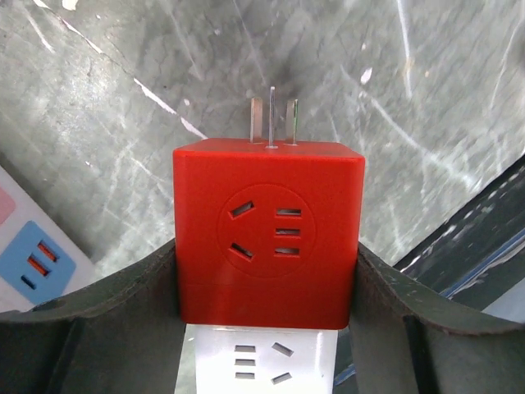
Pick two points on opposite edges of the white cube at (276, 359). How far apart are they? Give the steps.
Actual size ~ 5.5 cm
Opposite edges: (195, 359), (335, 359)
Size in the image = 335 - 195 = 140 px
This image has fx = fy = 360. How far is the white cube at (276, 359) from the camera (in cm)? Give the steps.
Distance = focal length * actual size / size in the image = 360 * 5.5 / 140 = 14.1 cm
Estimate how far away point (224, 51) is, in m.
0.169
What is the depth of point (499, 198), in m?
0.268
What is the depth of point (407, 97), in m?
0.206
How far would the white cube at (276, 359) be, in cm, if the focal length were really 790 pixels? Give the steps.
Distance = focal length * actual size / size in the image = 790 * 5.5 / 140 = 31.0 cm
